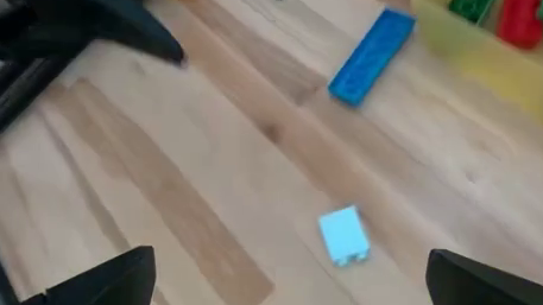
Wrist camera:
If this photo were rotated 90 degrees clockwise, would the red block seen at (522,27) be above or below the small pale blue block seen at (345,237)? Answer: below
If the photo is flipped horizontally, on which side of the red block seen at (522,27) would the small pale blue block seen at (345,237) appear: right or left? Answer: right
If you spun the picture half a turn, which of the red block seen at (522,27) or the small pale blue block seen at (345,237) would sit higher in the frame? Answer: the small pale blue block
